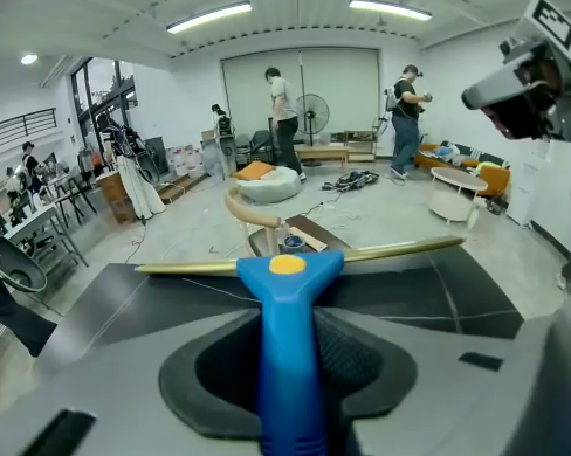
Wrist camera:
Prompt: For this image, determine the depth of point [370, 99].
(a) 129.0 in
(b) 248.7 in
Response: a

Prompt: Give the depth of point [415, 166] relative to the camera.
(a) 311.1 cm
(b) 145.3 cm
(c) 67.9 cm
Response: a

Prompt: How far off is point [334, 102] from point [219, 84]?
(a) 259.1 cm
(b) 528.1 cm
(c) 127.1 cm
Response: a

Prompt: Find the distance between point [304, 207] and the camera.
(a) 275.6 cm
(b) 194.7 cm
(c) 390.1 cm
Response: b

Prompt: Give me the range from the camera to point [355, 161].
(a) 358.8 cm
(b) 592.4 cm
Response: a

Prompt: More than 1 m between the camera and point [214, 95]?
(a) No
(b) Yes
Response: b

